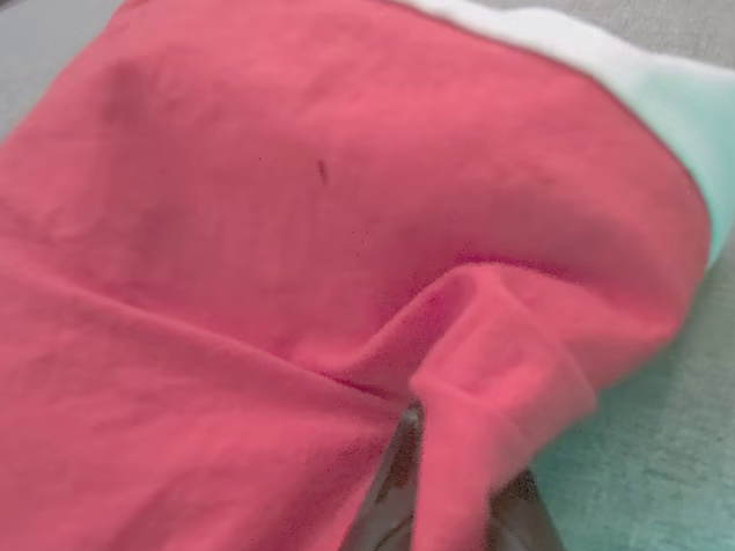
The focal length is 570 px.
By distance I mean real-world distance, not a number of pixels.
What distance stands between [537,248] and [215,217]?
53 millimetres

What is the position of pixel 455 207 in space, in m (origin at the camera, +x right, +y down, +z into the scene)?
(0.013, -0.010, 0.087)

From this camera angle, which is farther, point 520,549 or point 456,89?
point 456,89

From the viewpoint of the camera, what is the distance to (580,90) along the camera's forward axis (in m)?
0.088

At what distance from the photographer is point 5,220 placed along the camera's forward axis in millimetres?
106

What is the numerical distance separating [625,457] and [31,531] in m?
0.090

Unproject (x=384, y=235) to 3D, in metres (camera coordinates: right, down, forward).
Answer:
(0.003, -0.006, 0.091)

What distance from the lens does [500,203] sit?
8.5 centimetres

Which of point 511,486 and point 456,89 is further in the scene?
point 456,89

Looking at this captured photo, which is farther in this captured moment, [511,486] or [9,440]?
[9,440]

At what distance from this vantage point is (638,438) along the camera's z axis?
0.084 metres

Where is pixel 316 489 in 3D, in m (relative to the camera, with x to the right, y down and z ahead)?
(-0.008, 0.032, 0.085)

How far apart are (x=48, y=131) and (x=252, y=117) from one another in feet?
0.130

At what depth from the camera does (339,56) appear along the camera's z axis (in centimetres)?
10.0

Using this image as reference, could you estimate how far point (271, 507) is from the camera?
0.271 feet

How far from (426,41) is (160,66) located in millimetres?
44

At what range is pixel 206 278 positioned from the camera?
0.102 meters

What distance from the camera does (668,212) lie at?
8.3 centimetres

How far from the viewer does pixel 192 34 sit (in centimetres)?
10.8

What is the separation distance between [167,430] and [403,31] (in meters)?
0.075

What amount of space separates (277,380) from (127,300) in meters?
0.030
